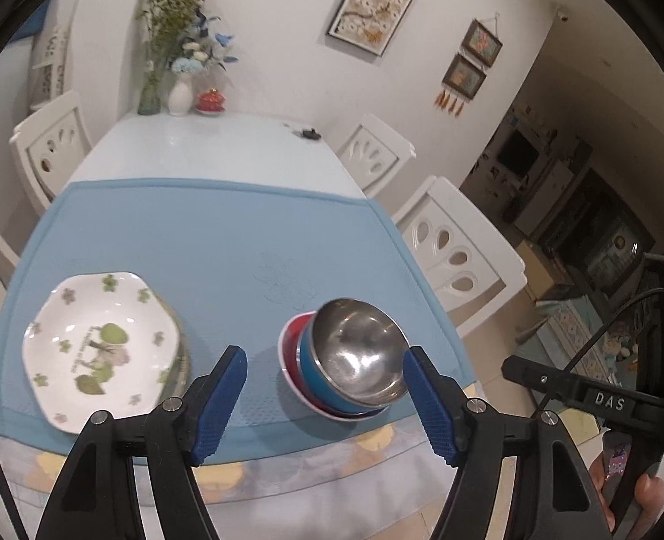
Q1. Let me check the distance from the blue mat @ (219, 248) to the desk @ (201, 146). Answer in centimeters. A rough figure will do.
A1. 42 cm

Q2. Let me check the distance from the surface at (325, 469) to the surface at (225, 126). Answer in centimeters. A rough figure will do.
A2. 92 cm

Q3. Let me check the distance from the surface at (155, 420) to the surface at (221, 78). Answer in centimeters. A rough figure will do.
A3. 110 cm

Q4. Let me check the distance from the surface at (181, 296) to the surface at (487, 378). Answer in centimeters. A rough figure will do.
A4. 186 cm

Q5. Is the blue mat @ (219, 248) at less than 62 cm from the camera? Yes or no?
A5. Yes

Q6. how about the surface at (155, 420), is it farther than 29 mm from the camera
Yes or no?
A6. Yes

